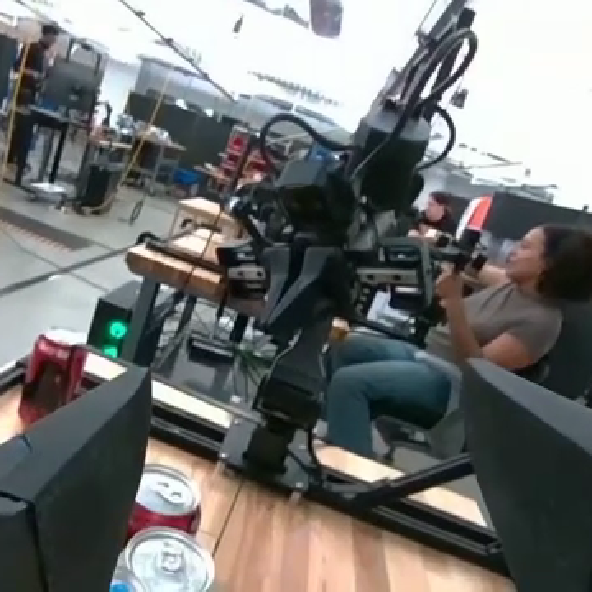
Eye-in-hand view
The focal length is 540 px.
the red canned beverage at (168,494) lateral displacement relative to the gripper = left 6.3 centimeters
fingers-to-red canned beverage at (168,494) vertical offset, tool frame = down 19.9 centimeters
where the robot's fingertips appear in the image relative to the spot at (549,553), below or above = above
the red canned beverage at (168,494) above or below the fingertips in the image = below
